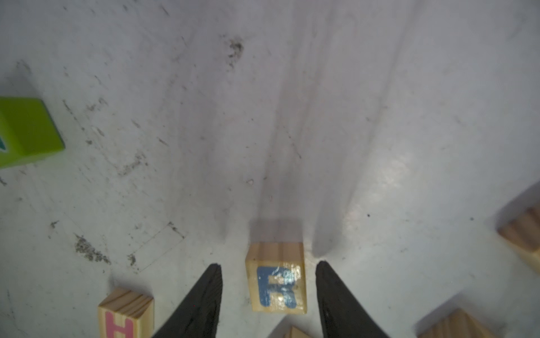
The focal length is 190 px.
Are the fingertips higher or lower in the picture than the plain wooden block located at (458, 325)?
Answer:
In the picture, the fingertips appear higher than the plain wooden block located at (458, 325).
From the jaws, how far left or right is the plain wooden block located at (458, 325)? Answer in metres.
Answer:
Measured left/right from the fingertips, the plain wooden block located at (458, 325) sits 0.095 m to the right.
